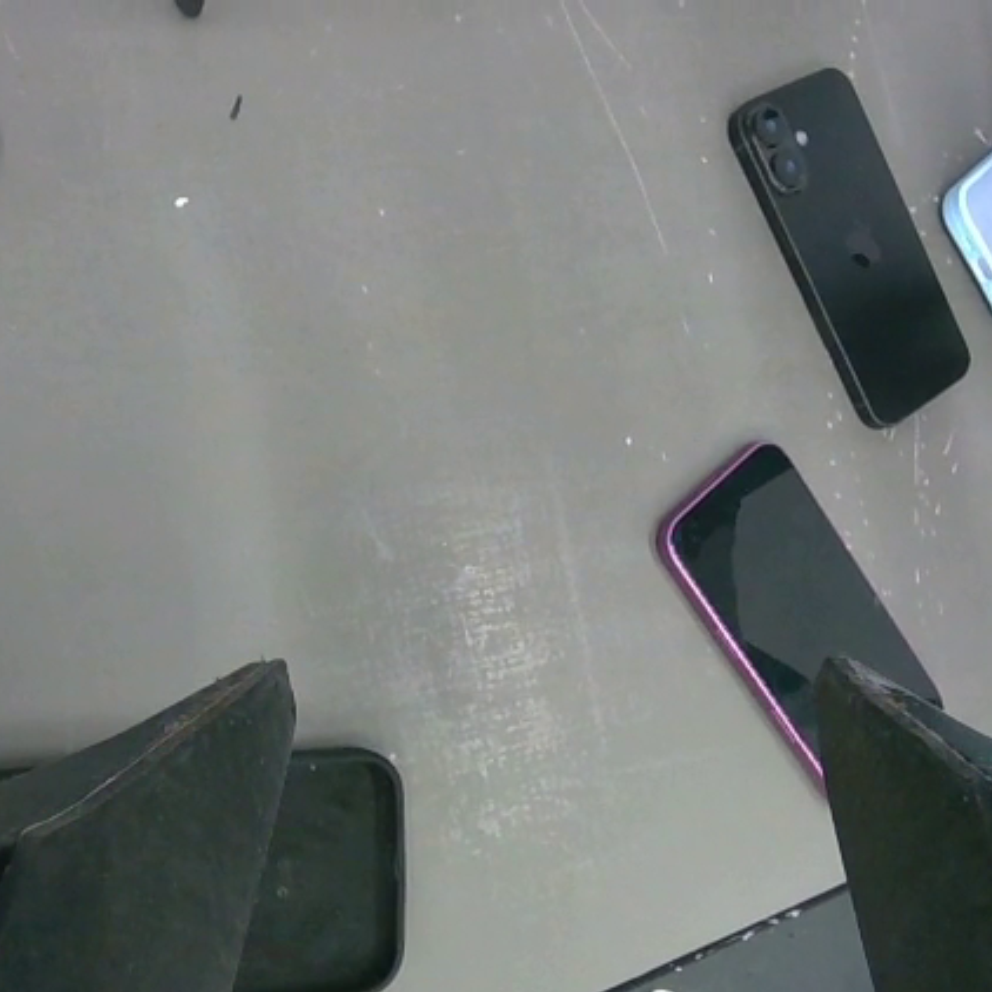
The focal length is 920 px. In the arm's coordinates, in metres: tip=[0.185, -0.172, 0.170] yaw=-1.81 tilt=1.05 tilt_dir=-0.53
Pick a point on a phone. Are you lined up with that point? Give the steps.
Phone: pixel (805, 146)
Where the gripper would land if it went straight down: (332, 677)
Gap right in the picture ≈ 0.187 m
Gap up in the picture ≈ 0.218 m
Picture right, in the arm's axes = (cos(yaw), sin(yaw)) = (cos(-1.81), sin(-1.81)) = (-0.237, -0.972)
Picture up, in the arm's axes = (-sin(yaw), cos(yaw)) = (0.972, -0.237)
Move = gap right · picture right + gap up · picture up = 0.187 · (-0.237, -0.972) + 0.218 · (0.972, -0.237) = (0.168, -0.233) m
Target = tip + move = (0.185, -0.172) + (0.168, -0.233) = (0.353, -0.405) m
Distance to move = √(0.168² + (-0.233)²) = 0.287 m
Lined up (within 0.02 m)? 0.287 ≥ 0.02, so no
